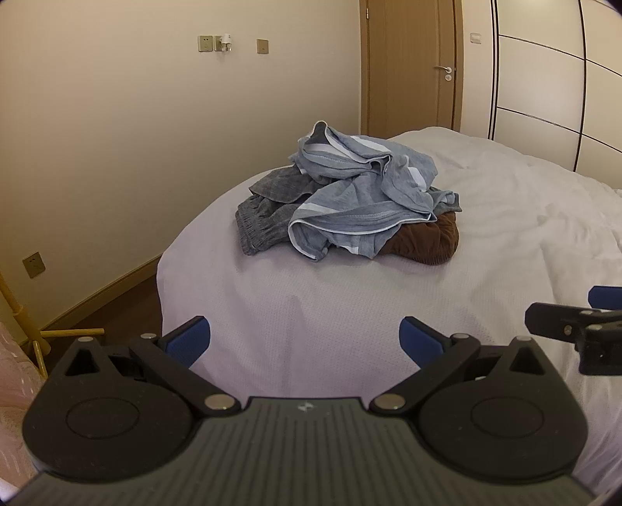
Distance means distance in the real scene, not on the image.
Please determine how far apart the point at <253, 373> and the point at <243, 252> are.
15.1 cm
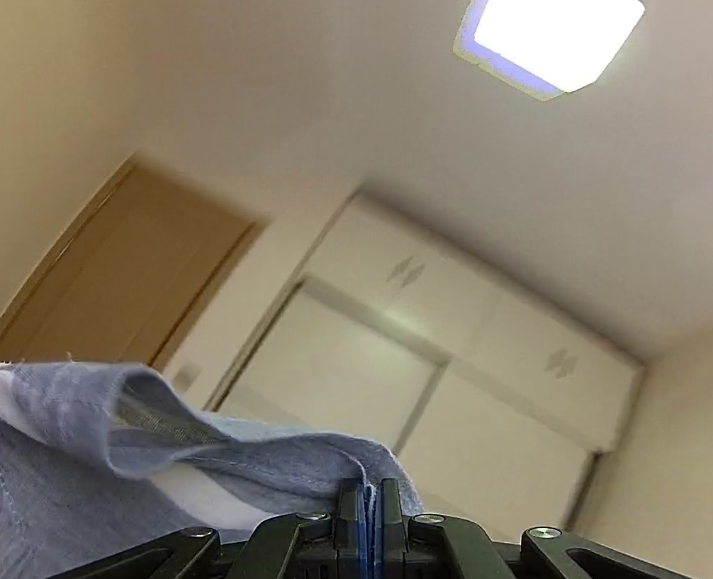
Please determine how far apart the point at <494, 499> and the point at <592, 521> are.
50.1 cm
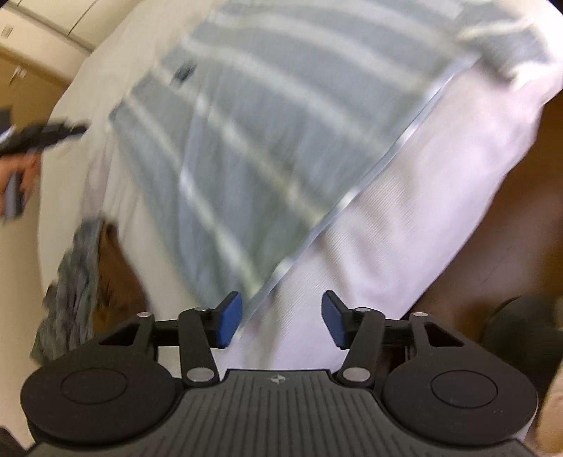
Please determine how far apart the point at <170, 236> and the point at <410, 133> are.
25.1 cm
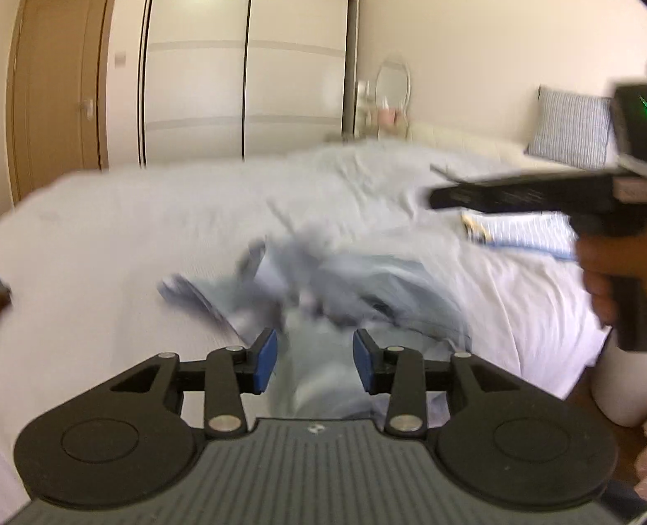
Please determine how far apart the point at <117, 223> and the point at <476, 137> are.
157.9 cm
